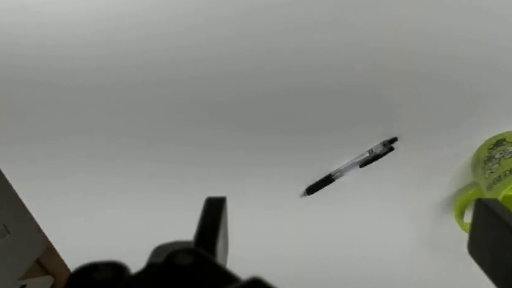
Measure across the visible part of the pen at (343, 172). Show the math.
Actual span ~ 13.6 cm
Opposite edges: (303, 196), (397, 140)
Apparent span = sqrt((397 - 303)**2 + (196 - 140)**2) = 109 px
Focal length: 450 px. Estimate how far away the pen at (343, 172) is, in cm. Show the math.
Distance from the camera = focal length * actual span / apparent span = 450 * 13.6 / 109 = 56.1 cm
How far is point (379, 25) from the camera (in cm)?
46.6
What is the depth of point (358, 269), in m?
0.626
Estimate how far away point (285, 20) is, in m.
0.477
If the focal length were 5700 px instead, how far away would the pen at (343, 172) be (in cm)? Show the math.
Distance from the camera = focal length * actual span / apparent span = 5700 * 13.6 / 109 = 711.2 cm
